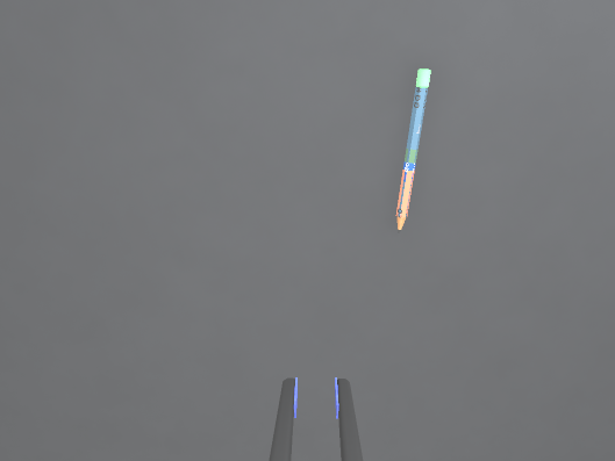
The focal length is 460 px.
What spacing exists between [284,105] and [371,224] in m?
0.129

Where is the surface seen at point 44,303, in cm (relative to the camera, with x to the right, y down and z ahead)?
(-25.3, 7.1, 44.4)

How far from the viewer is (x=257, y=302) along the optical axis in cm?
44.2

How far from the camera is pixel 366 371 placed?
1.533ft

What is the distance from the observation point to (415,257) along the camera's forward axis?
1.391 ft

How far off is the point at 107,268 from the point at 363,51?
0.299 meters

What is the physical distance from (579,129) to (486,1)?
13.1 centimetres

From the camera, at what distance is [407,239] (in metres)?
0.418

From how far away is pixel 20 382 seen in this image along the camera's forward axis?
0.476 m

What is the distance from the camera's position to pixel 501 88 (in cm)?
37.3

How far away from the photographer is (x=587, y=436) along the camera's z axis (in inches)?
19.43

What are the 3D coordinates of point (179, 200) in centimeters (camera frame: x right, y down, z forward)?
(-11.3, -2.7, 40.7)

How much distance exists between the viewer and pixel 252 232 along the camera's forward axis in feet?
1.369

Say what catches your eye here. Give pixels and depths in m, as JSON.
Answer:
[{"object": "pencil", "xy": [413, 145], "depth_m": 0.380}]

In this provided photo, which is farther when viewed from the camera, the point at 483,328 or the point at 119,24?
the point at 483,328

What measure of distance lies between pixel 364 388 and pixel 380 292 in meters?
0.112
